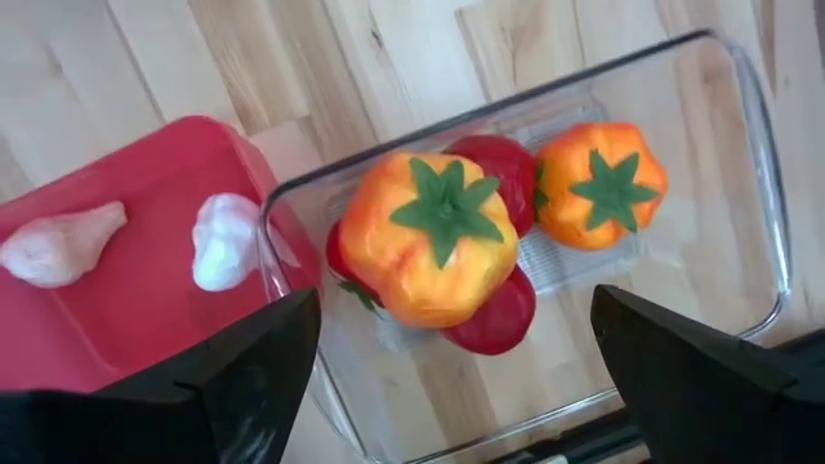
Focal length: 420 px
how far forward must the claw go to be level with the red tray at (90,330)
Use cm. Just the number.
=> 14.7
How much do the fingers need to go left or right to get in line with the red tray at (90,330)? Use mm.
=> left 235
